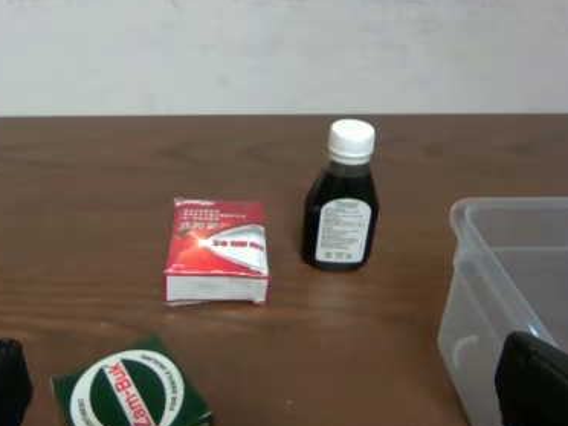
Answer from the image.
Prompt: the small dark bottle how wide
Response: 48mm

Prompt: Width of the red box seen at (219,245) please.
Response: 66mm

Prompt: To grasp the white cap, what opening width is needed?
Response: 29mm

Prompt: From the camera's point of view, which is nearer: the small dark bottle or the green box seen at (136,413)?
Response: The green box

